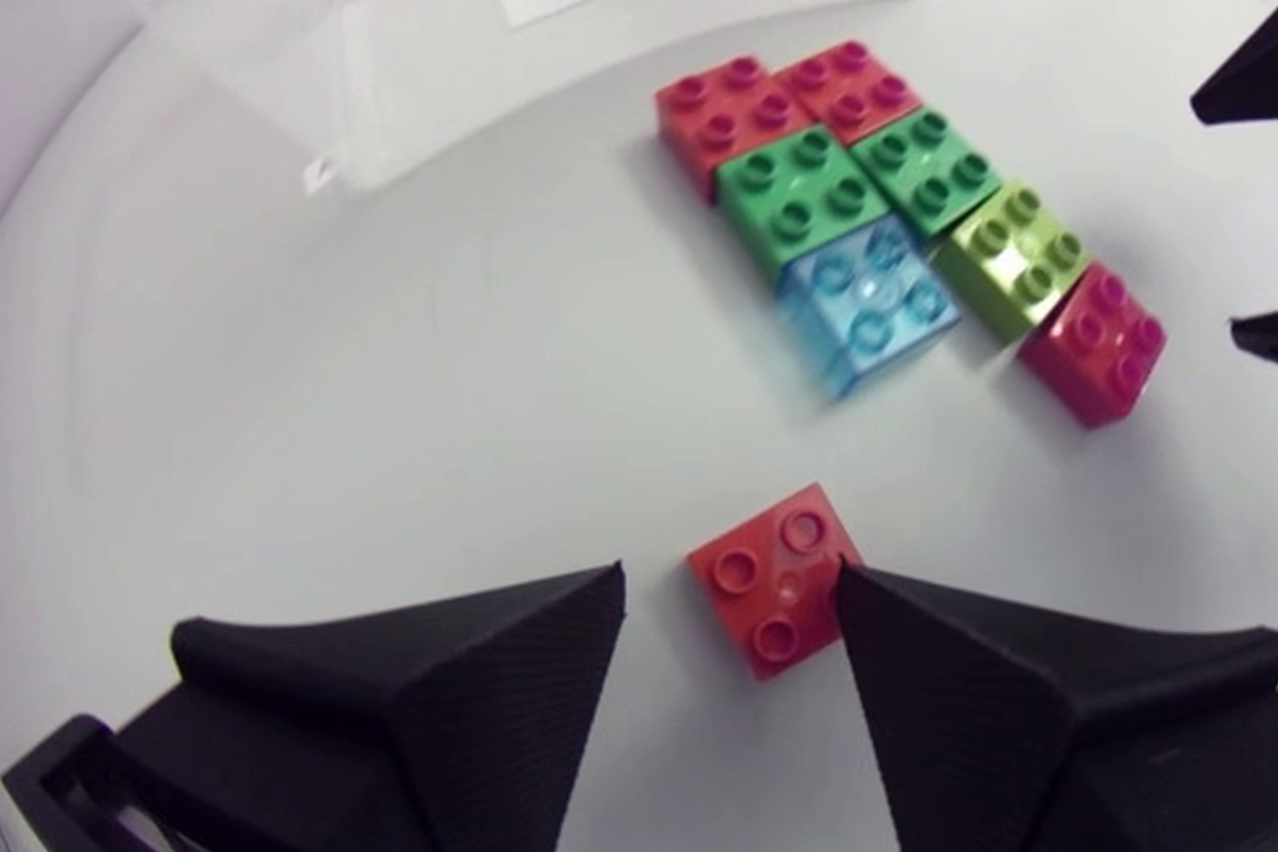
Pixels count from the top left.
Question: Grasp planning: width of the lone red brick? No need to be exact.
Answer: Roughly 0.03m.

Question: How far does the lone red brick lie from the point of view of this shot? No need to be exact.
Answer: Roughly 0.12m.

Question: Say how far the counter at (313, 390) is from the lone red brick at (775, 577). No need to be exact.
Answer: Roughly 0.14m.

